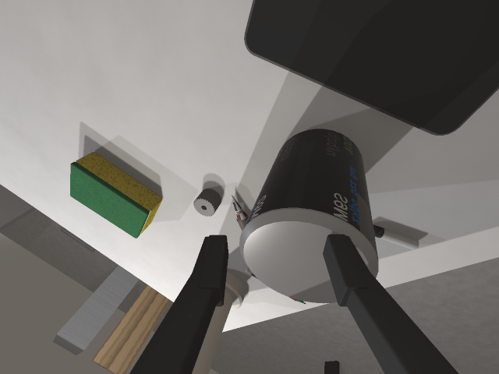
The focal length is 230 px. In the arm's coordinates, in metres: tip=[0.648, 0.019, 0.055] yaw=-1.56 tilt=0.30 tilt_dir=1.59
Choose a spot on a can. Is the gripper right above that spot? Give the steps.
Can: at (309, 213)
Going straight down, the gripper lands at: (280, 229)
Error right in the image: about 0.012 m
Error up in the image: about 0.011 m
Image right, in the arm's axes = (cos(yaw), sin(yaw)) = (cos(-1.56), sin(-1.56)) = (0.011, -1.000)
Image up, in the arm's axes = (-sin(yaw), cos(yaw)) = (1.000, 0.011)
Move = error right * image right + error up * image up = 0.012 * (0.011, -1.000) + 0.011 * (1.000, 0.011) = (0.011, -0.012) m
Target = tip + move = (0.648, 0.019) + (0.011, -0.012) = (0.659, 0.007) m
Length of the move = sqrt(0.011^2 + (-0.012)^2) = 0.016 m
Lined up (within 0.02 m)? 0.016 < 0.02, so yes
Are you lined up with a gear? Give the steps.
Gear: at (207, 202)
Going straight down, the gripper lands at: (280, 229)
Error right in the image: about -0.094 m
Error up in the image: about -0.077 m (measured parallel to the ground, though from here the point appears above the landing spot)
Image right, in the arm's axes = (cos(yaw), sin(yaw)) = (cos(-1.56), sin(-1.56)) = (0.011, -1.000)
Image up, in the arm's axes = (-sin(yaw), cos(yaw)) = (1.000, 0.011)
Move = error right * image right + error up * image up = -0.094 * (0.011, -1.000) + (-0.077) * (1.000, 0.011) = (-0.078, 0.093) m
Target = tip + move = (0.648, 0.019) + (-0.078, 0.093) = (0.570, 0.112) m
Length of the move = sqrt((-0.078)^2 + 0.093^2) = 0.121 m
Lined up (within 0.02 m)? 0.121 >= 0.02, so no
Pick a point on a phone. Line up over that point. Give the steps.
Phone: at (387, 53)
Going straight down, the gripper lands at: (280, 229)
Error right in the image: about 0.043 m
Error up in the image: about 0.065 m
Image right, in the arm's axes = (cos(yaw), sin(yaw)) = (cos(-1.56), sin(-1.56)) = (0.011, -1.000)
Image up, in the arm's axes = (-sin(yaw), cos(yaw)) = (1.000, 0.011)
Move = error right * image right + error up * image up = 0.043 * (0.011, -1.000) + 0.065 * (1.000, 0.011) = (0.065, -0.042) m
Target = tip + move = (0.648, 0.019) + (0.065, -0.042) = (0.713, -0.023) m
Length of the move = sqrt(0.065^2 + (-0.042)^2) = 0.077 m
Lined up before moving (within 0.02 m)? 0.077 >= 0.02, so no
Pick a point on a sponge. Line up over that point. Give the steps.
Sponge: at (113, 194)
Going straight down, the gripper lands at: (280, 229)
Error right in the image: about -0.213 m
Error up in the image: about -0.082 m (measured parallel to the ground, though from here the point appears above the landing spot)
Image right, in the arm's axes = (cos(yaw), sin(yaw)) = (cos(-1.56), sin(-1.56)) = (0.011, -1.000)
Image up, in the arm's axes = (-sin(yaw), cos(yaw)) = (1.000, 0.011)
Move = error right * image right + error up * image up = -0.213 * (0.011, -1.000) + (-0.082) * (1.000, 0.011) = (-0.084, 0.212) m
Target = tip + move = (0.648, 0.019) + (-0.084, 0.212) = (0.564, 0.231) m
Length of the move = sqrt((-0.084)^2 + 0.212^2) = 0.228 m
Lined up before moving (within 0.02 m)? 0.228 >= 0.02, so no
